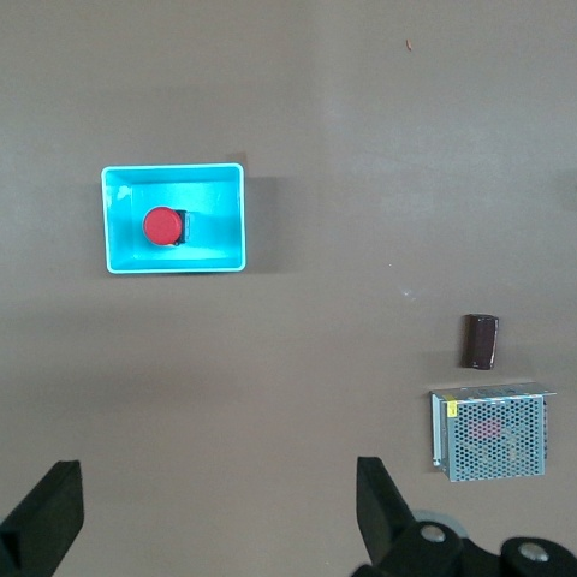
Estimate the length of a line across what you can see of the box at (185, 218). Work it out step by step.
Physical size ~ 15.7 cm
Edge pixels: (103, 220), (244, 217)
Apparent size = sqrt((244 - 103)**2 + (220 - 217)**2) = 141 px
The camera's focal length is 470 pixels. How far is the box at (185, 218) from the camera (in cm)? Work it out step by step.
Depth = focal length * physical size / apparent size = 470 * 15.7 / 141 = 52.3 cm
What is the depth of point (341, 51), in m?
0.52
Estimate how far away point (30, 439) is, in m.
0.58
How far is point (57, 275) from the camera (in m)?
0.56
